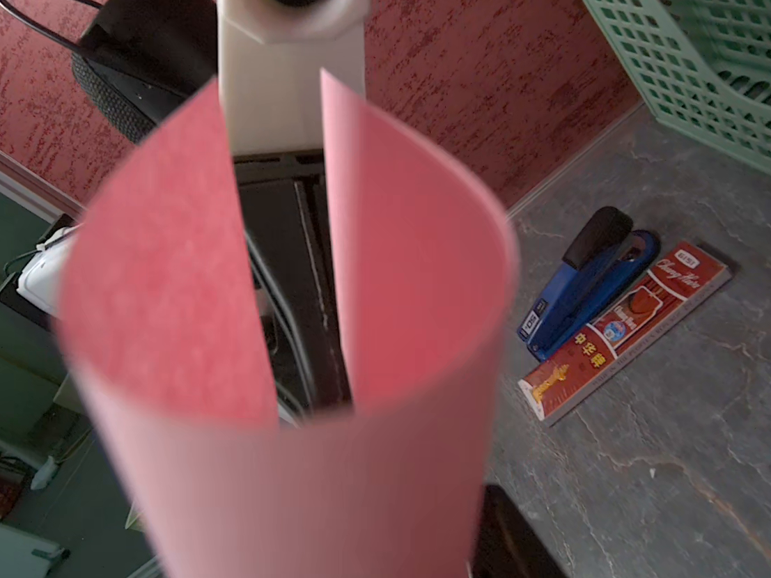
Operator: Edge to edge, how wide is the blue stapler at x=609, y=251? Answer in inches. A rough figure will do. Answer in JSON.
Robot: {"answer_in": 2}
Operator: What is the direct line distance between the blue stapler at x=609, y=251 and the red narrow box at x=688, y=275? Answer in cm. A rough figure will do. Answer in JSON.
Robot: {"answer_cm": 6}
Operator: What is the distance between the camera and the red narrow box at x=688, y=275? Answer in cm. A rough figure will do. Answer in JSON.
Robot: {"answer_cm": 39}
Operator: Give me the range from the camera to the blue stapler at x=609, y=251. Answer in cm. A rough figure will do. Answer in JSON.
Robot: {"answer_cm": 44}
